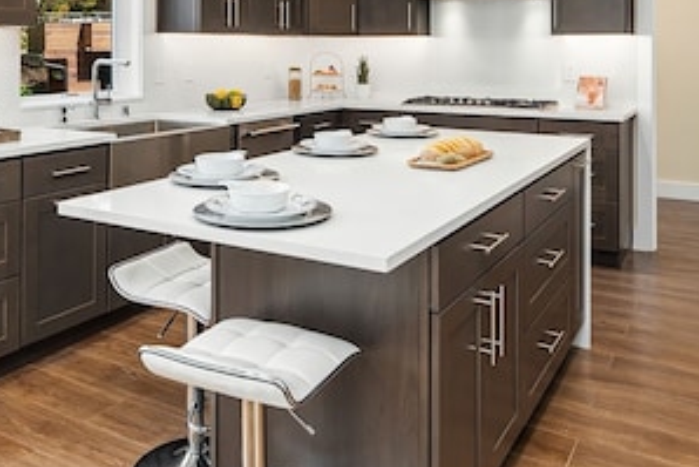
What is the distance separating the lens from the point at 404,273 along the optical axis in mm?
1899

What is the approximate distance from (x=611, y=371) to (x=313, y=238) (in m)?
2.12

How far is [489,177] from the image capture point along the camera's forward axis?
8.25 ft

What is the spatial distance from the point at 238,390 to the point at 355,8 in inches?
185

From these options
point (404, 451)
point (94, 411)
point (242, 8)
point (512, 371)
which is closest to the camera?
point (404, 451)

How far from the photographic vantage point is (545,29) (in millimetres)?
5683

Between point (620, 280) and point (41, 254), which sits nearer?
point (41, 254)

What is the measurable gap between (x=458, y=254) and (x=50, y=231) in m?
2.05

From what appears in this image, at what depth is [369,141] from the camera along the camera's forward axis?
3.31 meters

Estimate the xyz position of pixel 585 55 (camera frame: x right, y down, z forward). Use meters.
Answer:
(1.59, -1.22, 5.59)

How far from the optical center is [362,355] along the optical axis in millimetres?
1982

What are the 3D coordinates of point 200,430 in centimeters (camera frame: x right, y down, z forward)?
(-45, 58, 256)

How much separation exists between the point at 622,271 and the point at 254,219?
3701mm

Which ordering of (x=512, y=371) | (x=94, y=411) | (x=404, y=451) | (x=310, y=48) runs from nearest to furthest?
(x=404, y=451)
(x=512, y=371)
(x=94, y=411)
(x=310, y=48)

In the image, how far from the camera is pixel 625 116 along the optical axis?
502 cm

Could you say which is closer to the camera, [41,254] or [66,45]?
[41,254]

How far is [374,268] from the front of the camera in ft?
5.32

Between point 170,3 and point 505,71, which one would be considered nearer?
point 170,3

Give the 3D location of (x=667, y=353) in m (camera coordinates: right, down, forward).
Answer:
(1.36, 0.50, 3.72)

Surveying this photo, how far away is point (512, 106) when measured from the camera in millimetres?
5437

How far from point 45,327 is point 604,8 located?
3.87 meters

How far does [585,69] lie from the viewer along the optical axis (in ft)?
18.4

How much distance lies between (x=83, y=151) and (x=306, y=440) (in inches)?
76.2
